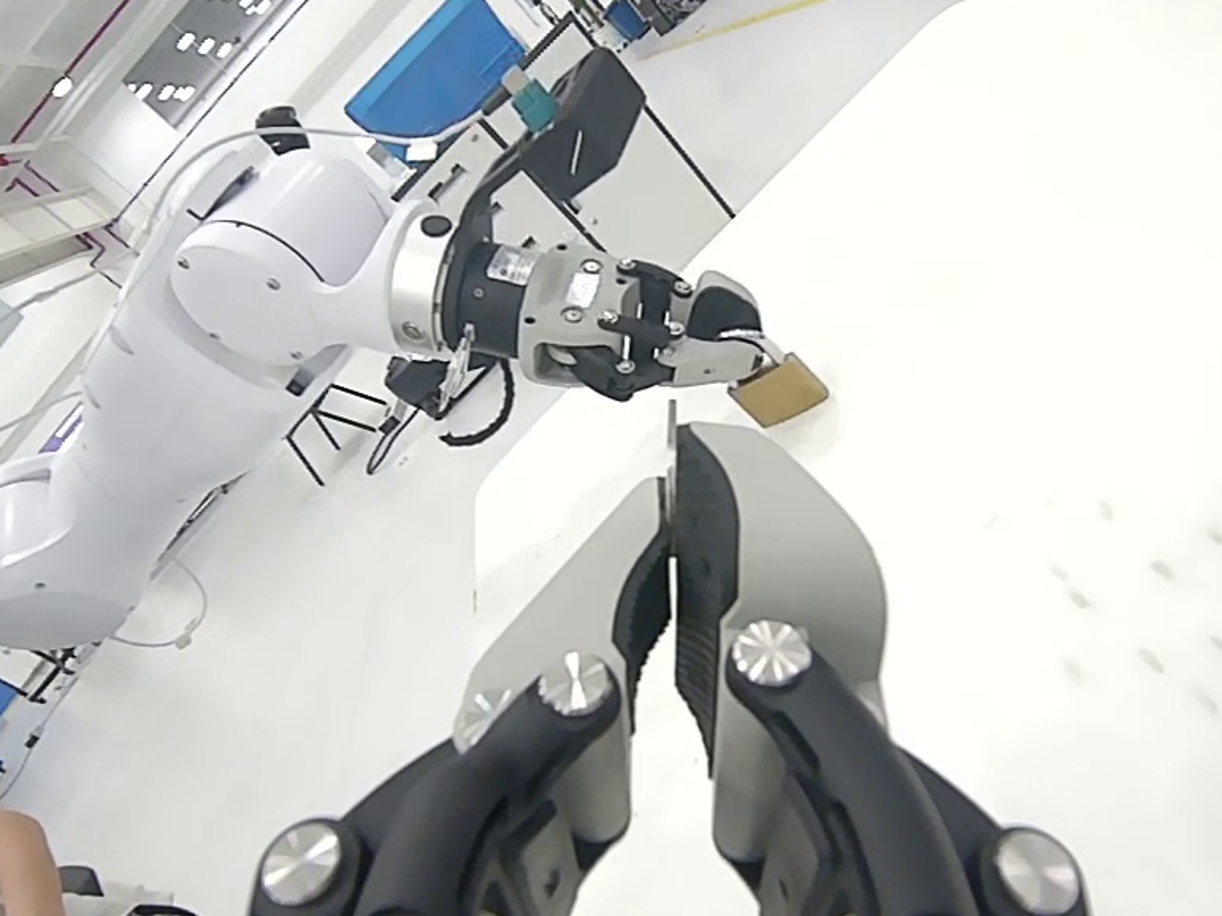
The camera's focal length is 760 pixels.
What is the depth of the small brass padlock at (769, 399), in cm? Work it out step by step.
True size ≈ 4.2 cm
Edges: (746, 413), (813, 374)
Apparent size = √((813 - 746)² + (413 - 374)²) = 78 px
Depth = focal length · true size / apparent size = 760 · 4.2 / 78 = 40.9 cm
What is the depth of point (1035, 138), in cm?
40.4
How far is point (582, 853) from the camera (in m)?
0.088
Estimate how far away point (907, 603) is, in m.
0.283
